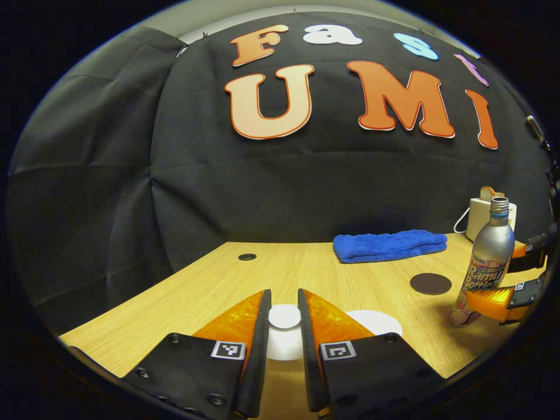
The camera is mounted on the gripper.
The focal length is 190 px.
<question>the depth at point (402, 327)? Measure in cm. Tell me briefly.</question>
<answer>17.4 cm from the camera.</answer>
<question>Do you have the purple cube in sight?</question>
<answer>no</answer>
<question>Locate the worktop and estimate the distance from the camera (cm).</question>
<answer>(210, 286), 36.6 cm</answer>
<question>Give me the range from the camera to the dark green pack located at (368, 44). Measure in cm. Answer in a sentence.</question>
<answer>I don't see a dark green pack.</answer>
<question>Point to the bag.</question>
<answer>I can't find the bag in this picture.</answer>
